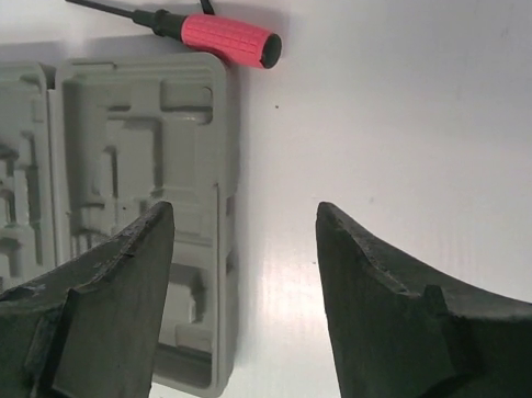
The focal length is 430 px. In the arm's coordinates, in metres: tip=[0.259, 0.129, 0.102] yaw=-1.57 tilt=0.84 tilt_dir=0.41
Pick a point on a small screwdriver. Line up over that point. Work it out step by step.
Small screwdriver: pixel (241, 43)
Where the gripper would land: (315, 169)
Gap right in the picture ≈ -0.035 m
Gap up in the picture ≈ 0.068 m
Picture right, in the arm's axes = (cos(yaw), sin(yaw)) = (cos(-1.57), sin(-1.57)) = (0.001, -1.000)
Picture up, in the arm's axes = (-sin(yaw), cos(yaw)) = (1.000, 0.001)
Move = gap right × picture right + gap up × picture up = -0.035 × (0.001, -1.000) + 0.068 × (1.000, 0.001) = (0.068, 0.035) m
Goal = tip + move = (0.259, 0.129) + (0.068, 0.035) = (0.327, 0.164) m
Length of the move = √(0.068² + 0.035²) = 0.076 m
Lined up before moving (within 0.02 m)? 0.076 ≥ 0.02, so no
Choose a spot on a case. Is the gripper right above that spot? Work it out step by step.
Case: pixel (54, 158)
Where the gripper would land: (315, 169)
Gap right in the picture ≈ -0.173 m
Gap up in the picture ≈ 0.000 m
Picture right, in the arm's axes = (cos(yaw), sin(yaw)) = (cos(-1.57), sin(-1.57)) = (0.001, -1.000)
Picture up, in the arm's axes = (-sin(yaw), cos(yaw)) = (1.000, 0.001)
Move = gap right × picture right + gap up × picture up = -0.173 × (0.001, -1.000) + 0.000 × (1.000, 0.001) = (0.000, 0.173) m
Goal = tip + move = (0.259, 0.129) + (0.000, 0.173) = (0.259, 0.302) m
Length of the move = √(0.000² + 0.173²) = 0.173 m
Lined up (within 0.02 m)? 0.173 ≥ 0.02, so no
